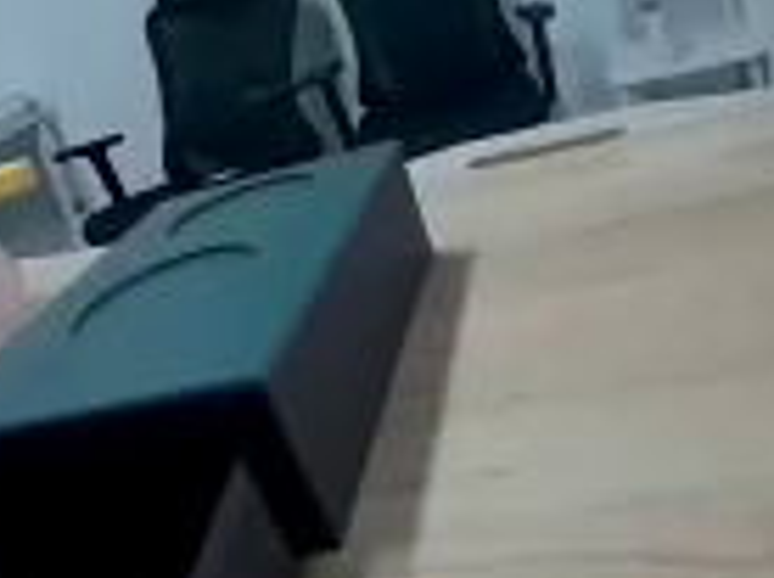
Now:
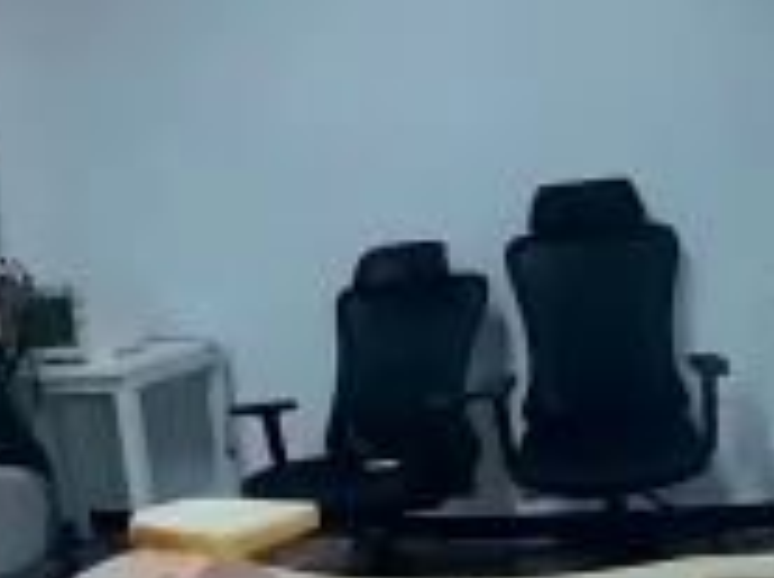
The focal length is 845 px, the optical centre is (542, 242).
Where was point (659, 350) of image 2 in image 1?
[485, 8]
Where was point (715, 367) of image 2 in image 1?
[542, 14]
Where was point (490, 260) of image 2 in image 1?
out of view
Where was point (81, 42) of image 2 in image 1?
out of view
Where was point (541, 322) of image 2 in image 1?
[358, 1]
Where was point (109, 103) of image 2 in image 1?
out of view
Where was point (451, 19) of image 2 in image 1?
out of view
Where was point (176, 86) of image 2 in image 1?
out of view
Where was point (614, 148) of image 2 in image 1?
out of view
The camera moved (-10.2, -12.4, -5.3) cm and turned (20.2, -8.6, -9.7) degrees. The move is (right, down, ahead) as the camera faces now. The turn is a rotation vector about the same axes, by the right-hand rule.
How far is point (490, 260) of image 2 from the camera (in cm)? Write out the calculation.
Match in image 1: out of view, so can't triangulate
Estimated depth ≈ 268.2 cm
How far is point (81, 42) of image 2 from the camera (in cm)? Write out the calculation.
Match in image 1: out of view, so can't triangulate
Estimated depth ≈ 295.8 cm
